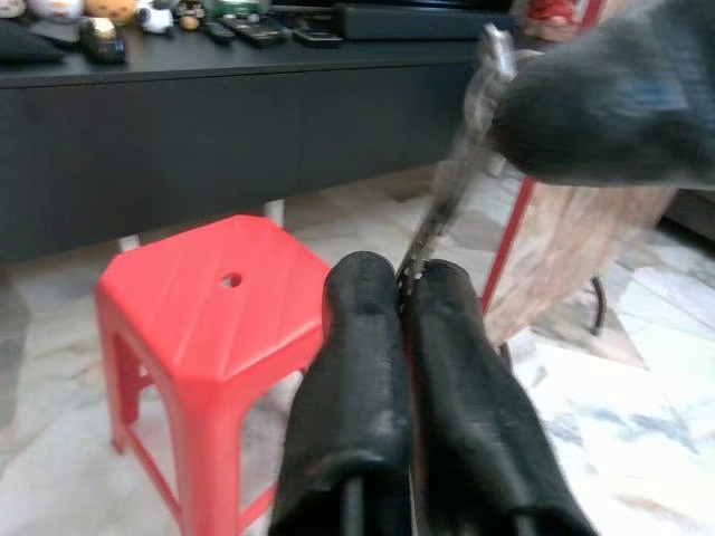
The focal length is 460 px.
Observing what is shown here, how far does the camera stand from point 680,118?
0.07 meters

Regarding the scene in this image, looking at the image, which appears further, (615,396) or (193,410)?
(615,396)

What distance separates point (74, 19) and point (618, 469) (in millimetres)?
1491

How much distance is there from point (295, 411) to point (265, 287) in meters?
0.56

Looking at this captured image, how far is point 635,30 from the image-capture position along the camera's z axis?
7.6cm

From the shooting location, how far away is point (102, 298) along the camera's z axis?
601 mm

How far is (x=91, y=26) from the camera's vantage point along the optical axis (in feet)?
2.64

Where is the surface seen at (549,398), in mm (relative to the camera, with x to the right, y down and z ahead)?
(464, 328, 1104)

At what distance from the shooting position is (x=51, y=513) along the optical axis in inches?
30.64

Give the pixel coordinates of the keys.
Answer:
(457, 156)

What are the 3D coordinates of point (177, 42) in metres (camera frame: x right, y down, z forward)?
(-0.404, -0.490, 1.001)

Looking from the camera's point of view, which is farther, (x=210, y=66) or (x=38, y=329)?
(x=38, y=329)

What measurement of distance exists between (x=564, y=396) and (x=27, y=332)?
1.29m

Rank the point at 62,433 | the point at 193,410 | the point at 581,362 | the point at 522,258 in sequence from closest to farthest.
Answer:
1. the point at 193,410
2. the point at 522,258
3. the point at 62,433
4. the point at 581,362

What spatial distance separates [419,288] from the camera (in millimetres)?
88

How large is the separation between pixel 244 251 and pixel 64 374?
61.9 cm

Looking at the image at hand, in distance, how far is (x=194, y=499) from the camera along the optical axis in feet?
2.03

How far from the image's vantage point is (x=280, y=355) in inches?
21.75
